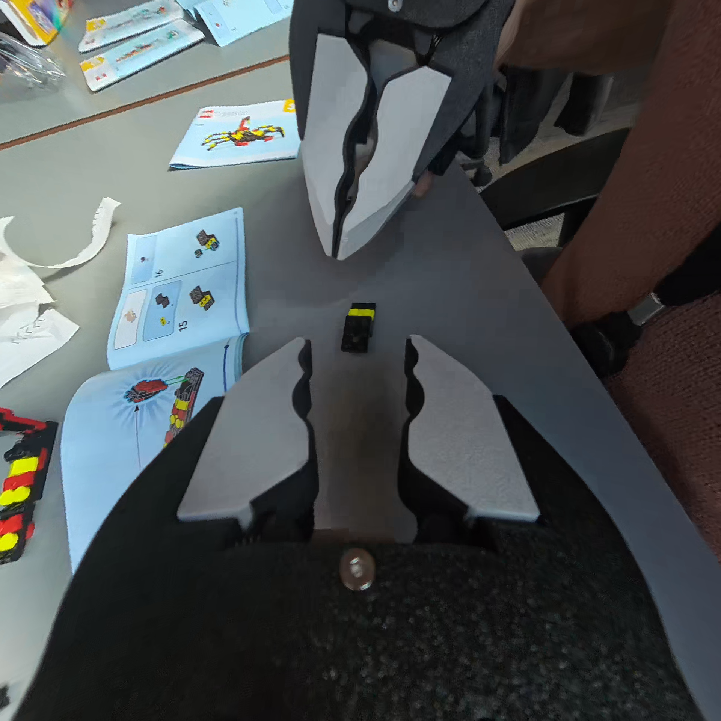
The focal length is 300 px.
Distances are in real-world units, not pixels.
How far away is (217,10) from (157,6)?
0.708 ft

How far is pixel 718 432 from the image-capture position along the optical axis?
0.403 feet

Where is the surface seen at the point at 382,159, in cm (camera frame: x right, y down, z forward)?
(1.0, -9.7, 14.6)

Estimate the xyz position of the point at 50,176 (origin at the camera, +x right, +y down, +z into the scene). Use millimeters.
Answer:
(-347, -206, 339)

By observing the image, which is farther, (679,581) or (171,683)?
(679,581)

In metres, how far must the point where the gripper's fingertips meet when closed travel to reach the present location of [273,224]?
0.17

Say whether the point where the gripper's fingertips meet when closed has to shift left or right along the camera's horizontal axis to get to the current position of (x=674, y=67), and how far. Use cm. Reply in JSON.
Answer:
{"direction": "right", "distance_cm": 13.4}

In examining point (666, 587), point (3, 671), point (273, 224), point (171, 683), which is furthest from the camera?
point (273, 224)

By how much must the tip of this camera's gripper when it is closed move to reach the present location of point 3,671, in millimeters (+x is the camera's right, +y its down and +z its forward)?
(-170, 158, 1)

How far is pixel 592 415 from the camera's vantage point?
0.15 m

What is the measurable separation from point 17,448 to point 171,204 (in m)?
0.23

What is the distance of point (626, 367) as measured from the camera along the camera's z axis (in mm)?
159

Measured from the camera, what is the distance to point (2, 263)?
247mm

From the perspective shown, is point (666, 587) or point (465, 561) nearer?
point (465, 561)

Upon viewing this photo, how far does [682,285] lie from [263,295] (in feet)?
0.74

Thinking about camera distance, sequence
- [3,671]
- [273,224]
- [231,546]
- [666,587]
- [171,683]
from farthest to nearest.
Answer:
[273,224], [3,671], [666,587], [231,546], [171,683]

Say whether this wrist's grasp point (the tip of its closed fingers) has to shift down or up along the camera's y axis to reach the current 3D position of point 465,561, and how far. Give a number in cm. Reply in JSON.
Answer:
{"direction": "down", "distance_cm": 4.3}

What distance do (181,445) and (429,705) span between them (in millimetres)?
69

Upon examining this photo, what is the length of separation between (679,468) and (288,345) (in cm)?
18.8

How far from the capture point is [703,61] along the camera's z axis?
0.12 m

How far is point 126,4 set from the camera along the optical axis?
553 mm

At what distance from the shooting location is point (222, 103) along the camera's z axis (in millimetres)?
353

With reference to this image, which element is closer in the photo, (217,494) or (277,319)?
(217,494)

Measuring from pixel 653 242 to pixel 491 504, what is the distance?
157 millimetres

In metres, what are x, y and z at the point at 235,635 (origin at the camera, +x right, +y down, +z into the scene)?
(-0.018, 0.039, 0.042)

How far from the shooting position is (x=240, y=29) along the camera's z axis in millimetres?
419

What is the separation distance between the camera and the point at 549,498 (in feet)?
0.21
